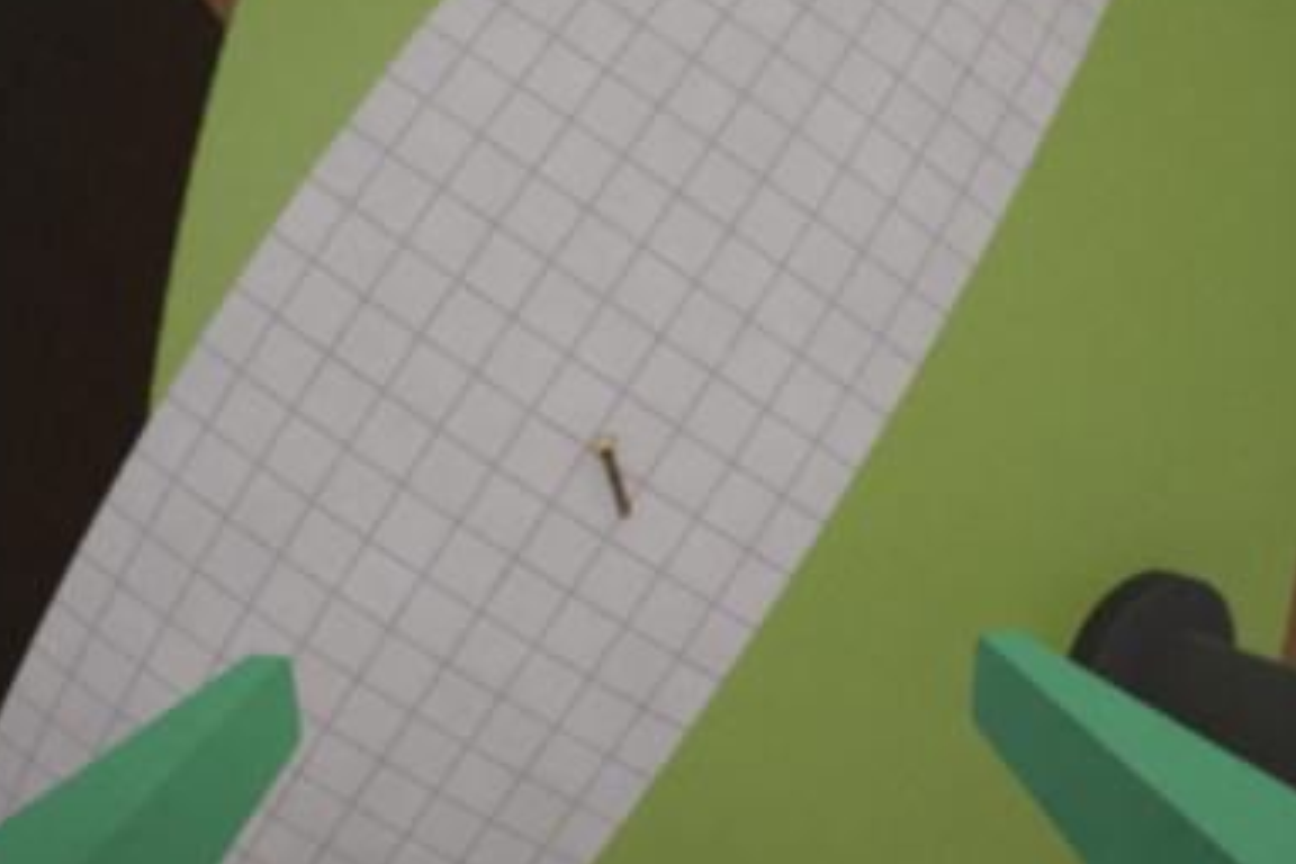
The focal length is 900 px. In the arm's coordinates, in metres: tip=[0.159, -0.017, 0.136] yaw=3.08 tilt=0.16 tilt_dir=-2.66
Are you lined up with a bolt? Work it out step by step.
Bolt: pixel (612, 470)
Where the gripper would land: (556, 515)
Error right in the image ~ 0.019 m
Error up in the image ~ 0.015 m
Image right, in the arm's axes = (cos(yaw), sin(yaw)) = (cos(3.08), sin(3.08)) = (-0.998, 0.062)
Image up, in the arm's axes = (-sin(yaw), cos(yaw)) = (-0.062, -0.998)
Move = error right * image right + error up * image up = 0.019 * (-0.998, 0.062) + 0.015 * (-0.062, -0.998) = (-0.020, -0.014) m
Goal = tip + move = (0.159, -0.017) + (-0.020, -0.014) = (0.139, -0.031) m
Distance to move = sqrt((-0.020)**2 + (-0.014)**2) = 0.024 m
Lined up (within 0.02 m)? 0.024 >= 0.02, so no
